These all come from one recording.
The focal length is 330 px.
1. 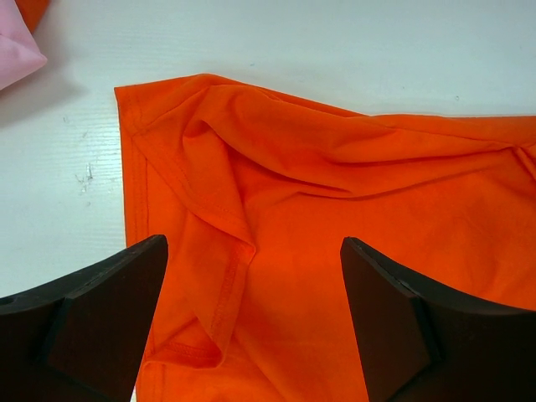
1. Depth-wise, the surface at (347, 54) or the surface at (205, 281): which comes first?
surface at (205, 281)
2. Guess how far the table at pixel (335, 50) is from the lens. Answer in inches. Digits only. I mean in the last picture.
11.4
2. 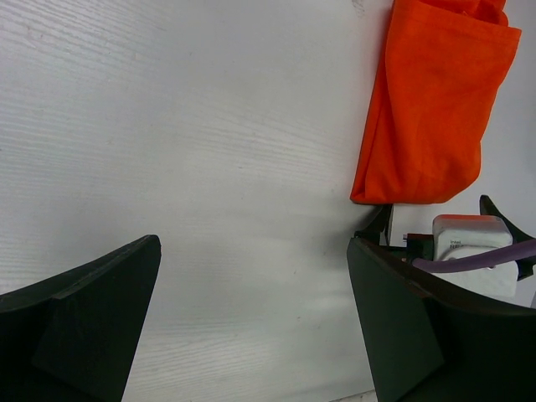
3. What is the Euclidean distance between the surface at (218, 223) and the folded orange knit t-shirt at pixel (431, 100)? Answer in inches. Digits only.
9.2
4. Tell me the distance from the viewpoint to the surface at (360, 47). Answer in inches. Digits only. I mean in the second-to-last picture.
11.5
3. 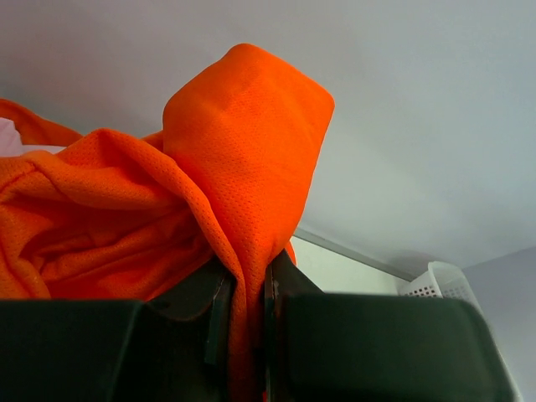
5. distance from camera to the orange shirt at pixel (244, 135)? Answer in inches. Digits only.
4.5
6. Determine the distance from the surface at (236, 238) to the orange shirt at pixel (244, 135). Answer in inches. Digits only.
1.5
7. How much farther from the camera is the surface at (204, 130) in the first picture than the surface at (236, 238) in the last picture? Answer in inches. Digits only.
6.1
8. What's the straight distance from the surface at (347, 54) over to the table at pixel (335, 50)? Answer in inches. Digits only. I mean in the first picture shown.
0.4
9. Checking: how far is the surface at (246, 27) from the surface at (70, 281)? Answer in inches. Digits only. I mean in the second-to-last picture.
9.1
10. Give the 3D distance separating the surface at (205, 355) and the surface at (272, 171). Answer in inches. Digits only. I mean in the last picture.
2.7
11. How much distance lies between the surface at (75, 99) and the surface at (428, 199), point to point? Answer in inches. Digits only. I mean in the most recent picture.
22.7
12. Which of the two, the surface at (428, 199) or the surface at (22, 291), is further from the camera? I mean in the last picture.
surface at (428, 199)
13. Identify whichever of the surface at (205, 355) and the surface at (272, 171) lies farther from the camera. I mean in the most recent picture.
surface at (272, 171)
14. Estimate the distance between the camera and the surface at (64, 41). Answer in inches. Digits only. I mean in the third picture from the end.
10.4
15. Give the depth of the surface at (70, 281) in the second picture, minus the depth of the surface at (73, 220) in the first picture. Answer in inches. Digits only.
-6.6
